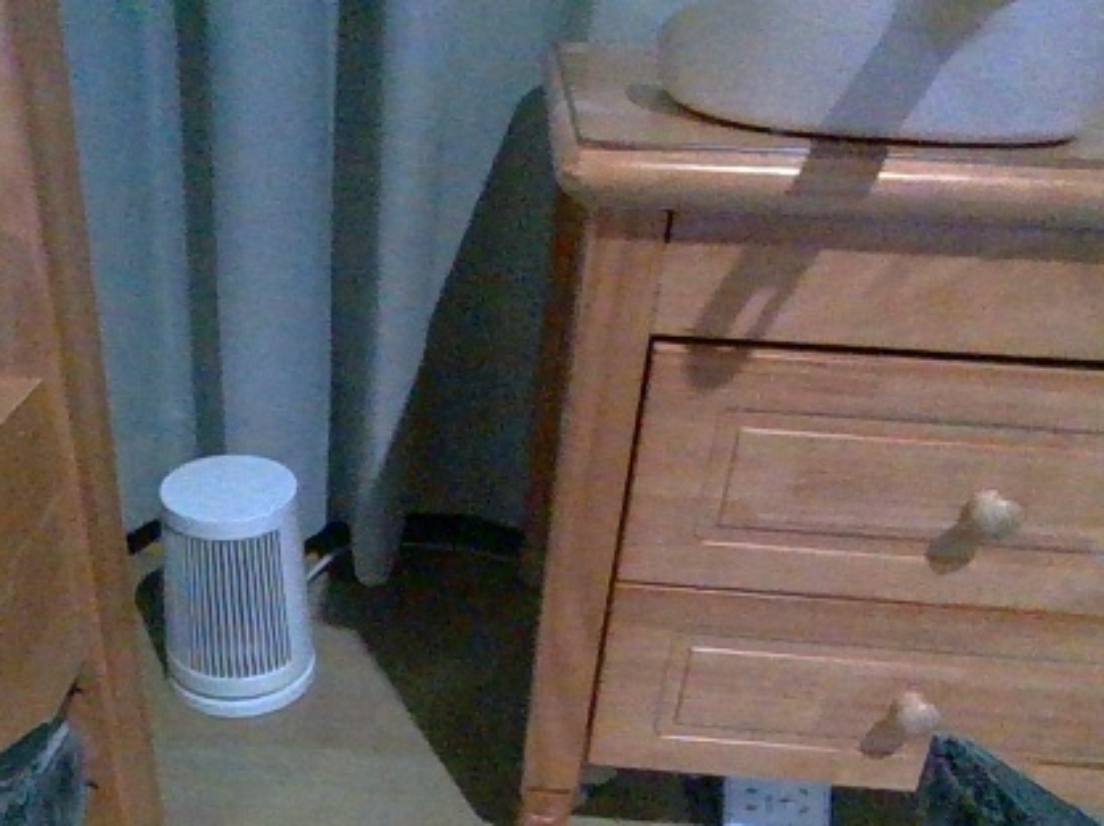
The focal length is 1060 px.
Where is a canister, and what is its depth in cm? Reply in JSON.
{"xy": [234, 581], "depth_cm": 84.3}
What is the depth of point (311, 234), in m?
0.868
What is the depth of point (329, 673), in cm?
96.7
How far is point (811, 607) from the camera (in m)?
0.619
